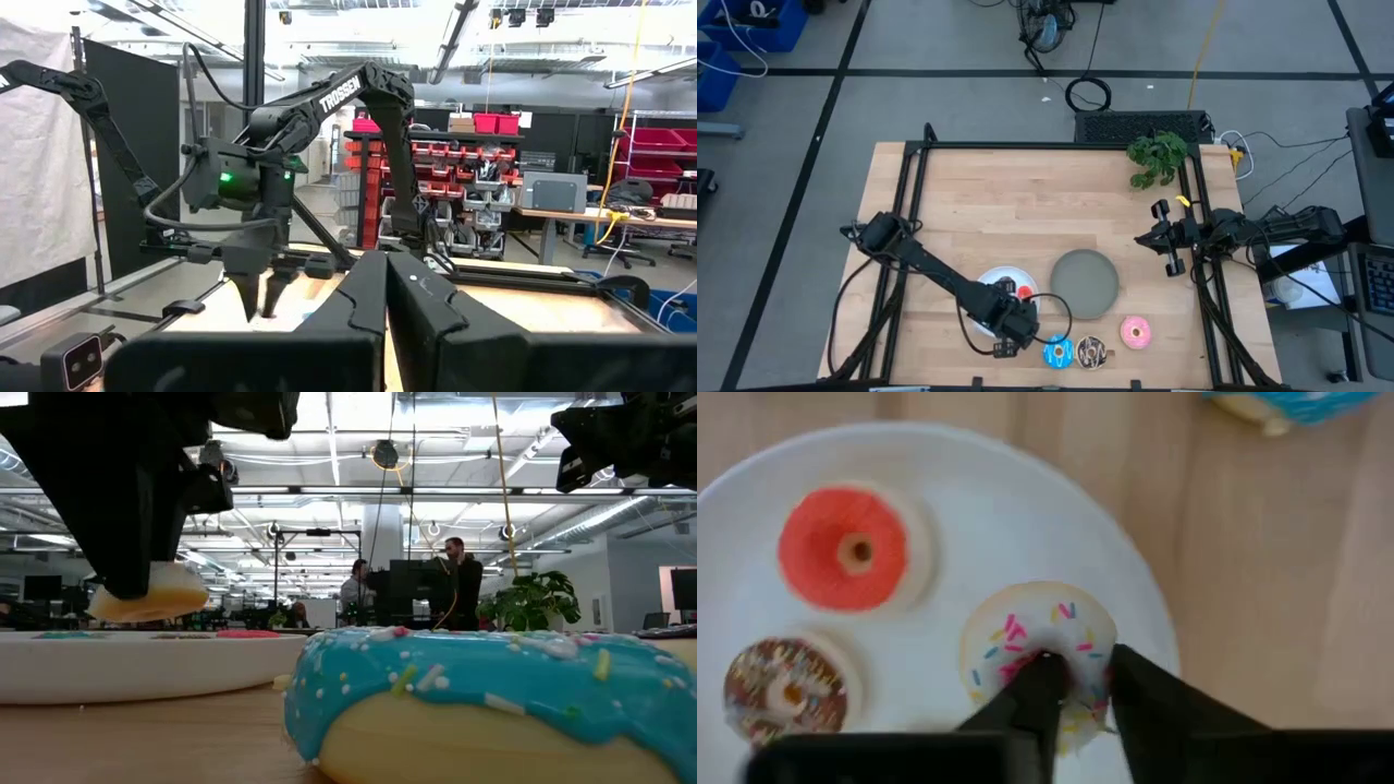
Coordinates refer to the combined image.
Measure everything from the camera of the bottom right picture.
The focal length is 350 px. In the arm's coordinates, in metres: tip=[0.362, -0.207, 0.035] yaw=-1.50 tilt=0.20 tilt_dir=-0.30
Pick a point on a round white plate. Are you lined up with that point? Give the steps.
Round white plate: at (1155, 627)
Going straight down, the gripper lands at: (1080, 653)
Gap right in the picture ≈ 0.034 m
Gap up in the picture ≈ 0.000 m
Picture right, in the arm's axes = (cos(yaw), sin(yaw)) = (cos(-1.50), sin(-1.50)) = (0.071, -0.997)
Picture up, in the arm's axes = (-sin(yaw), cos(yaw)) = (0.997, 0.071)
Move = gap right × picture right + gap up × picture up = 0.034 × (0.071, -0.997) + 0.000 × (0.997, 0.071) = (0.002, -0.034) m
Goal = tip + move = (0.362, -0.207) + (0.002, -0.034) = (0.364, -0.241) m
Length of the move = √(0.002² + (-0.034)²) = 0.034 m
Lined up (within 0.02 m)? 0.034 ≥ 0.02, so no
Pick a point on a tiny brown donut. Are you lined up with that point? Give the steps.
Tiny brown donut: at (786, 686)
Going straight down, the gripper lands at: (1080, 653)
Gap right in the picture ≈ -0.104 m
Gap up in the picture ≈ -0.018 m
Picture right, in the arm's axes = (cos(yaw), sin(yaw)) = (cos(-1.50), sin(-1.50)) = (0.071, -0.997)
Picture up, in the arm's axes = (-sin(yaw), cos(yaw)) = (0.997, 0.071)
Move = gap right × picture right + gap up × picture up = -0.104 × (0.071, -0.997) + (-0.018) × (0.997, 0.071) = (-0.025, 0.102) m
Goal = tip + move = (0.362, -0.207) + (-0.025, 0.102) = (0.337, -0.105) m
Length of the move = √((-0.025)² + 0.102²) = 0.105 m
Lined up (within 0.02 m)? 0.105 ≥ 0.02, so no
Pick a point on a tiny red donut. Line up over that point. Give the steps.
Tiny red donut: at (844, 550)
Going straight down, the gripper lands at: (1080, 653)
Gap right in the picture ≈ -0.079 m
Gap up in the picture ≈ 0.031 m
Picture right, in the arm's axes = (cos(yaw), sin(yaw)) = (cos(-1.50), sin(-1.50)) = (0.071, -0.997)
Picture up, in the arm's axes = (-sin(yaw), cos(yaw)) = (0.997, 0.071)
Move = gap right × picture right + gap up × picture up = -0.079 × (0.071, -0.997) + 0.031 × (0.997, 0.071) = (0.025, 0.081) m
Goal = tip + move = (0.362, -0.207) + (0.025, 0.081) = (0.387, -0.126) m
Length of the move = √(0.025² + 0.081²) = 0.085 m
Lined up before the move (within 0.02 m)? 0.085 ≥ 0.02, so no
